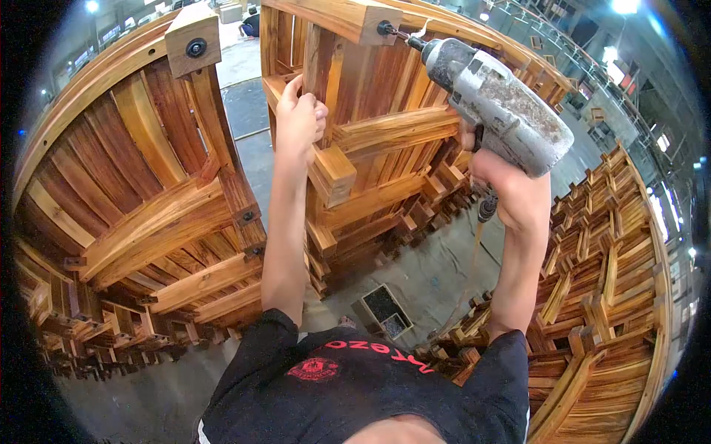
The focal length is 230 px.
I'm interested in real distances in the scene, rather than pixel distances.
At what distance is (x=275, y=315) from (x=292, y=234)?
0.476ft

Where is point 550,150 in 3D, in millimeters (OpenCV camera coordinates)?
(115, -40, 99)

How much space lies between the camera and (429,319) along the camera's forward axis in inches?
54.47

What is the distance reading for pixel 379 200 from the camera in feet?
2.579

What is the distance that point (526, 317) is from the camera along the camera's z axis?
10.22 inches

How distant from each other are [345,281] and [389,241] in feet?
1.256

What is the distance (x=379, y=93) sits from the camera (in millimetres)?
404

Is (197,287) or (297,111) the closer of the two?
(297,111)

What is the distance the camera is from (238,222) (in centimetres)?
31.2

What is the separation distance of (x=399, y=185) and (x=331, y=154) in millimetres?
451

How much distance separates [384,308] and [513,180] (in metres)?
1.418

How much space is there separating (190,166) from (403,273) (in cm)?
148.2

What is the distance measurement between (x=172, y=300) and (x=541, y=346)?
129.4 centimetres

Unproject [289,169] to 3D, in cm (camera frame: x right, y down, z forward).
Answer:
(-8.6, -5.5, 25.7)

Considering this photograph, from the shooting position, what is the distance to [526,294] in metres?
0.238

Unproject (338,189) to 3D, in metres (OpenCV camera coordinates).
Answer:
(-0.041, -0.046, 0.384)

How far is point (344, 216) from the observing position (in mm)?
715

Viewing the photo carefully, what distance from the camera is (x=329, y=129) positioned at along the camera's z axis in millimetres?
353

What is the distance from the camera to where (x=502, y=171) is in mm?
147
